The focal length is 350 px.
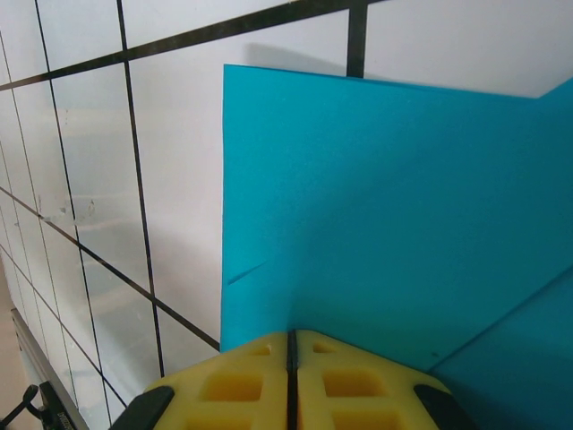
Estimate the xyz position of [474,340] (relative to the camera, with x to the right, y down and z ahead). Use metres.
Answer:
(0.033, 0.022, 0.062)

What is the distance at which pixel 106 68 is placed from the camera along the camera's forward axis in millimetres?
142

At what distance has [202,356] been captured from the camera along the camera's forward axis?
0.136 m

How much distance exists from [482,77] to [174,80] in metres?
0.089

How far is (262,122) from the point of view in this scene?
0.277 ft

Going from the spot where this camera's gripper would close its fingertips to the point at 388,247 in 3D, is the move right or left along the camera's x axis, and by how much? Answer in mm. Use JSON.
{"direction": "right", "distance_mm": 18}

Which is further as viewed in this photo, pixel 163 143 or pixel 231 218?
pixel 163 143

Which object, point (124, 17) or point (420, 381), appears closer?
point (420, 381)

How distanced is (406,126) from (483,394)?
0.164ft

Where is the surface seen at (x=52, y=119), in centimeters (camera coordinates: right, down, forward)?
(-13.9, -5.9, 20.8)

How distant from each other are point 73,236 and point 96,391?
0.441ft

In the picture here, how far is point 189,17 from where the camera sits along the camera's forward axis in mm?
98

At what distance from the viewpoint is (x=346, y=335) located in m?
0.081

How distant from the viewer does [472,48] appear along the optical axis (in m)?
0.053

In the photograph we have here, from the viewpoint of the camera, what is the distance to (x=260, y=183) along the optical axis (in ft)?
0.293

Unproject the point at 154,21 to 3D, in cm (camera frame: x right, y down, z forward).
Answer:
(-4.2, -6.3, 11.1)

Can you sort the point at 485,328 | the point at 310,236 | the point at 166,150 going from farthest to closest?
1. the point at 166,150
2. the point at 310,236
3. the point at 485,328

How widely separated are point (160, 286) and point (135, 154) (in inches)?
2.17

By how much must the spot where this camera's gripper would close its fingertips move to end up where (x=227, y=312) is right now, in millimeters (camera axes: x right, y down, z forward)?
(-20, -5, 18)

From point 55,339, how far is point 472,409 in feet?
1.329

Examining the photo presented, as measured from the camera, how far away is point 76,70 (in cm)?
16.5

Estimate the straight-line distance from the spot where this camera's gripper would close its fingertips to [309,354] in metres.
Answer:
0.019

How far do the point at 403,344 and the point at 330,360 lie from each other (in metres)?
0.015

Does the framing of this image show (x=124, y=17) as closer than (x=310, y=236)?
No

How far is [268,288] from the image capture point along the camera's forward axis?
0.096m

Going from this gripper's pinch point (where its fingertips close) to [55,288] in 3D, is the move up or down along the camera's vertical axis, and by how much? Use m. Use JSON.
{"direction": "down", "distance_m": 0.025}

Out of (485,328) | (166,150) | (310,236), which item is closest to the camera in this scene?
(485,328)
